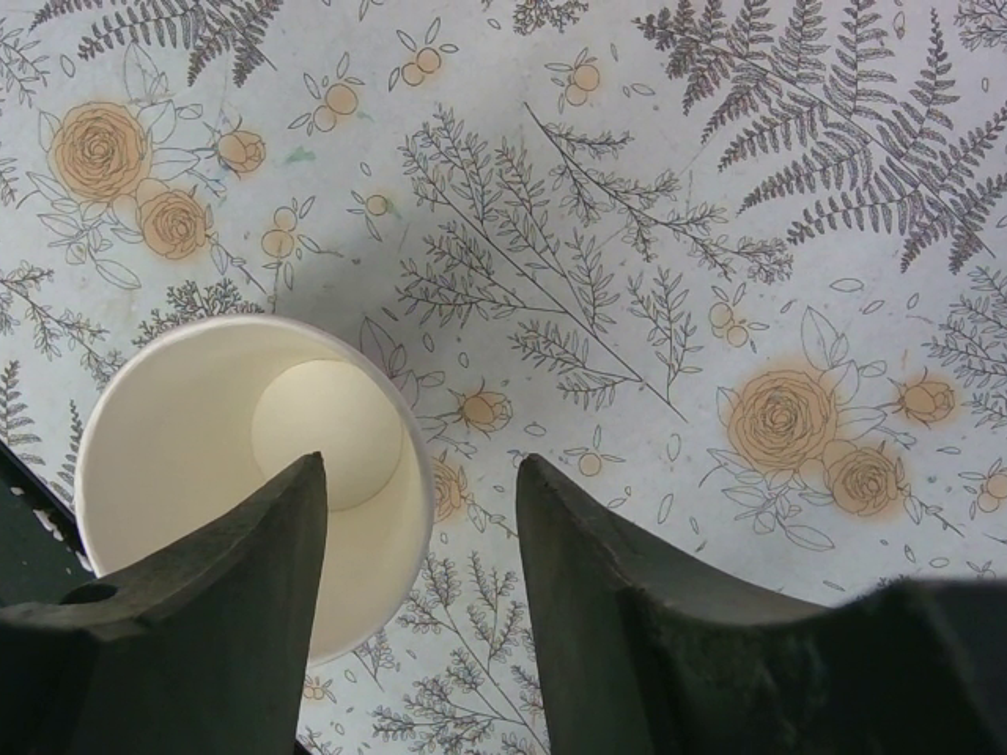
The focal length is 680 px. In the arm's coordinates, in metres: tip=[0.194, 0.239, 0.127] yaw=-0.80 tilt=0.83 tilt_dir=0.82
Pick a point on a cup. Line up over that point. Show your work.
Cup: pixel (169, 471)
Going straight down, the gripper lands at: (438, 416)
Error right in the image: about -0.076 m
Error up in the image: about -0.009 m
Image right, in the arm's axes = (cos(yaw), sin(yaw)) = (cos(-0.80), sin(-0.80)) = (0.697, -0.717)
Image up, in the arm's axes = (-sin(yaw), cos(yaw)) = (0.717, 0.697)
Move = error right * image right + error up * image up = -0.076 * (0.697, -0.717) + (-0.009) * (0.717, 0.697) = (-0.059, 0.048) m
Target = tip + move = (0.194, 0.239) + (-0.059, 0.048) = (0.135, 0.287) m
Distance to move = sqrt((-0.059)^2 + 0.048^2) = 0.076 m
Lined up to begin with (within 0.02 m)? 0.076 >= 0.02, so no
